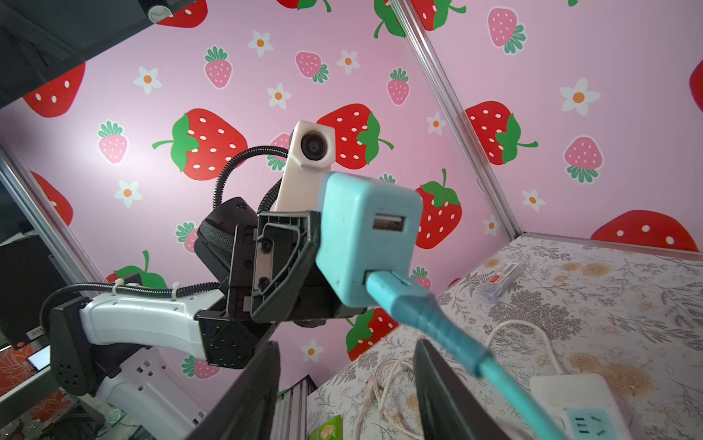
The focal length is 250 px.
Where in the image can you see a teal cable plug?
(418,308)

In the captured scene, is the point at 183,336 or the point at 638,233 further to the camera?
the point at 638,233

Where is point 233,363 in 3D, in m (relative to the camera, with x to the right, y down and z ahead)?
(-0.120, 0.146, 0.258)

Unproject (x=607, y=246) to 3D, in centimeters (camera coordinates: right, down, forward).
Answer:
(53.6, 6.2, 50.6)

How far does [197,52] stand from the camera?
2.046 ft

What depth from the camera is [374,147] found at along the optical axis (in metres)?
0.701

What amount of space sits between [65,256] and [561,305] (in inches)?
41.59

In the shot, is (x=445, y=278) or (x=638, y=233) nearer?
(x=638, y=233)

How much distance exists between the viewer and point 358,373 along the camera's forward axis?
586 millimetres

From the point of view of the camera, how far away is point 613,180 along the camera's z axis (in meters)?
0.466

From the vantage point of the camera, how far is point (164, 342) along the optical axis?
11.36 inches

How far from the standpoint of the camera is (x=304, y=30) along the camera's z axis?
660 mm

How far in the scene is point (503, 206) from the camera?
73.7cm

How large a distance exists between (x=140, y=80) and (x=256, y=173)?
34.3 centimetres

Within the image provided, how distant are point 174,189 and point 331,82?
1.603 feet

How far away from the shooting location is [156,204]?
62.3 cm

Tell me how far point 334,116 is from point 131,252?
2.013 feet

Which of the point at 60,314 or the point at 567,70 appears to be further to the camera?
the point at 567,70
